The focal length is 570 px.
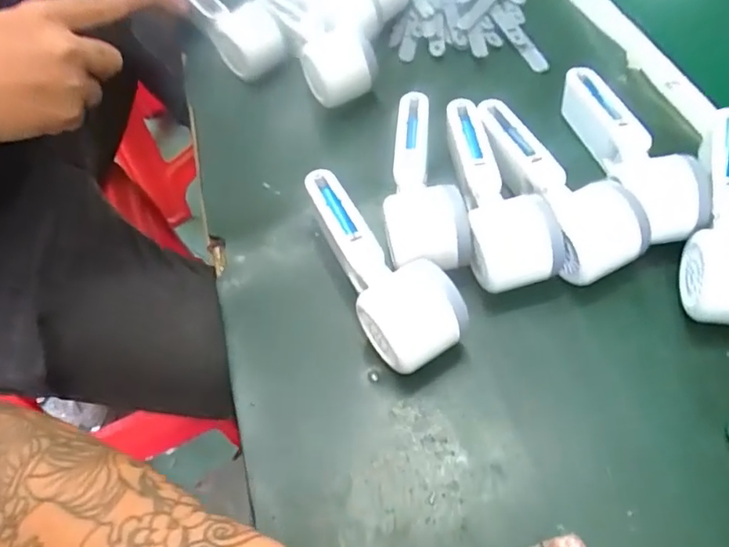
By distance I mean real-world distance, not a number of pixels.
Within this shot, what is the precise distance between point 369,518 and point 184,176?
1.188 metres

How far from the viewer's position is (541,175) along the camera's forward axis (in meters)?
0.416

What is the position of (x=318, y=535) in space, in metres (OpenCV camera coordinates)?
(-0.027, 0.153, 0.335)

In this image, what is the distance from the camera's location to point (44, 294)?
21.63 inches

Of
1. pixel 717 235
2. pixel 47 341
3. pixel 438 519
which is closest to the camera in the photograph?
pixel 438 519

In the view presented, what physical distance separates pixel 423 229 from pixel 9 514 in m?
0.276

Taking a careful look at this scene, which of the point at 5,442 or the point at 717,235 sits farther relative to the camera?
the point at 717,235

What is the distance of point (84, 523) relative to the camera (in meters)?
0.267

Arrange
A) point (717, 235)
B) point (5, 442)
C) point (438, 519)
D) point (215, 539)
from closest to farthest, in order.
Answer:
point (215, 539) < point (5, 442) < point (438, 519) < point (717, 235)

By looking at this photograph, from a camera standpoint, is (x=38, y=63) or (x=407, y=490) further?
(x=38, y=63)

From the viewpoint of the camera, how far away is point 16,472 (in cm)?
28.7

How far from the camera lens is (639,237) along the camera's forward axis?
37.7 cm

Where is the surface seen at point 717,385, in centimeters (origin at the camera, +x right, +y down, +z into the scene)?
(22.3, 7.0, 35.4)

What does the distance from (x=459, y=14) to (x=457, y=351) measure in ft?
1.237

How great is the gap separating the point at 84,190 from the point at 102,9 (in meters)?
0.261

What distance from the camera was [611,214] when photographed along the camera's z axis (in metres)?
0.385

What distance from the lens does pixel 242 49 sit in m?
0.569

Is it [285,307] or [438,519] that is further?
[285,307]

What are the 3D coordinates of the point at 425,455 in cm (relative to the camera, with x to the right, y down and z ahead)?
(3.8, 11.2, 35.1)

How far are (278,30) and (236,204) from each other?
24.8 cm

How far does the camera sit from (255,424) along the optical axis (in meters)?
0.377

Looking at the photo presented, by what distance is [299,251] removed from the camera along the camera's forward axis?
17.62 inches

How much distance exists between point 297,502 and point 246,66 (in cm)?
42.6
